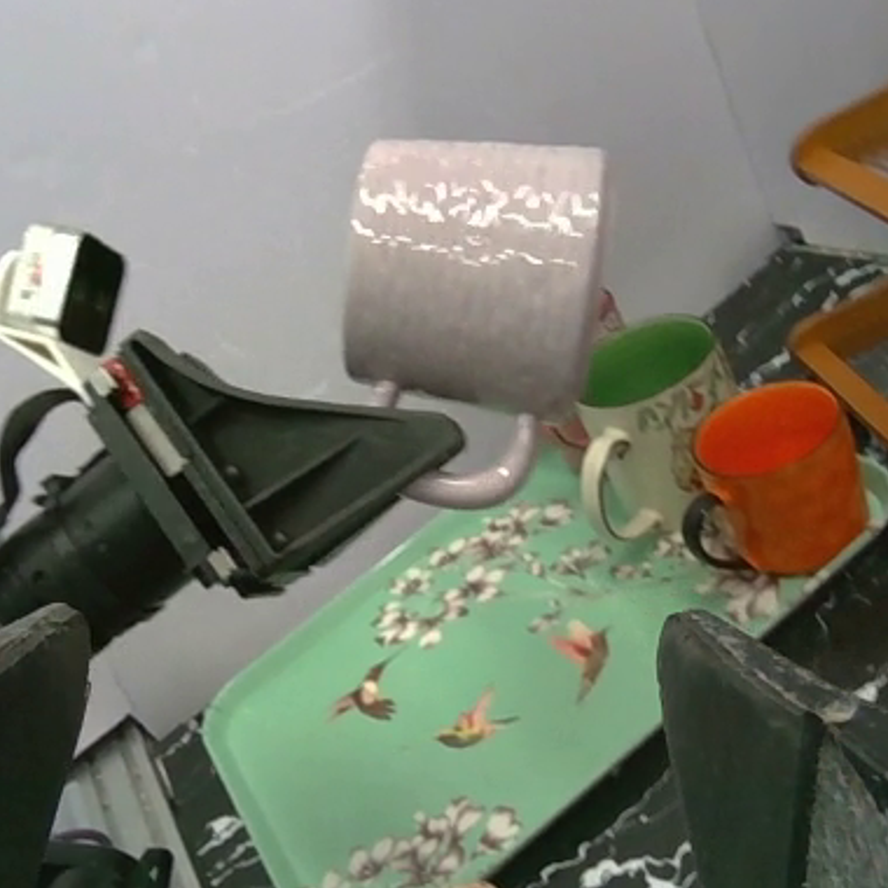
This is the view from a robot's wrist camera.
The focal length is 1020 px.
Operator: Is the width of the orange mug at pixel (x=774, y=440) above 200 millimeters? True or false?
Robot: false
Operator: Where along the depth axis is the green tray, counting from the camera, in millimetres? Tell me briefly.
Robot: Around 622 millimeters.
